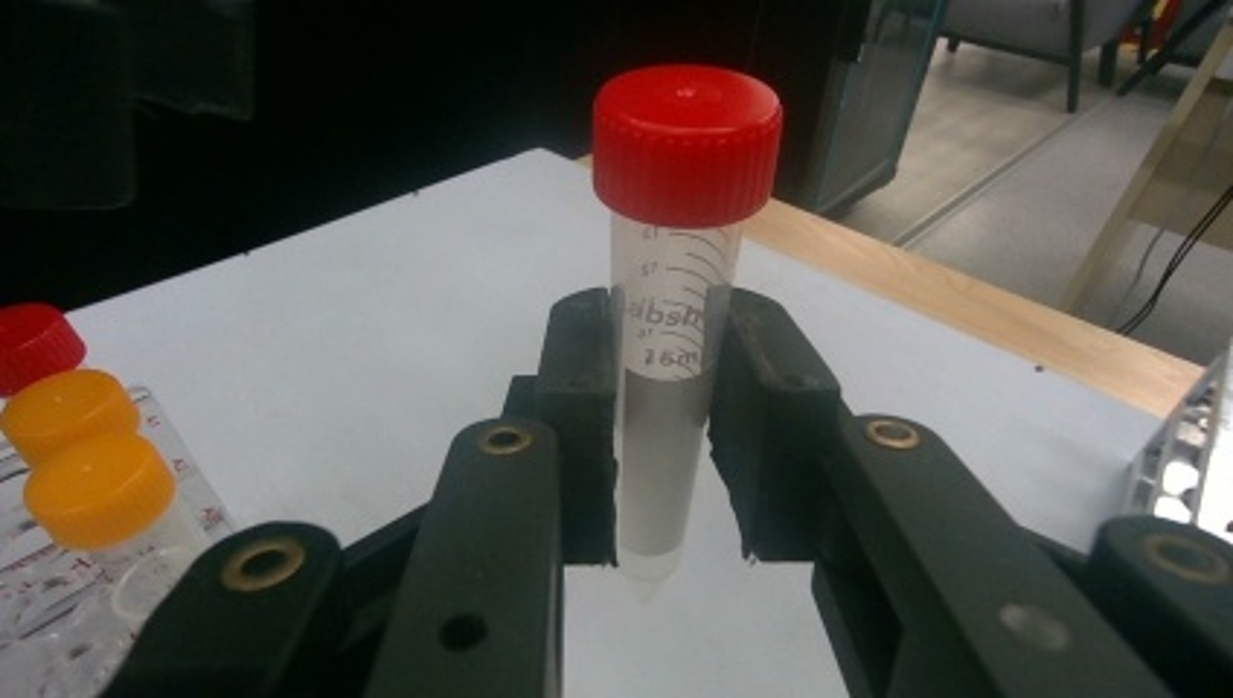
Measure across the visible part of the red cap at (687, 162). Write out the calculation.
Physical size ≈ 1.7 cm
Opposite edges: (687, 65), (687, 225)
Size in pixels = 225 − 65 = 160 px
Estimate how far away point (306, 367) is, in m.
0.32
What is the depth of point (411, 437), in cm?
28.6
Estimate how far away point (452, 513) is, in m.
0.06
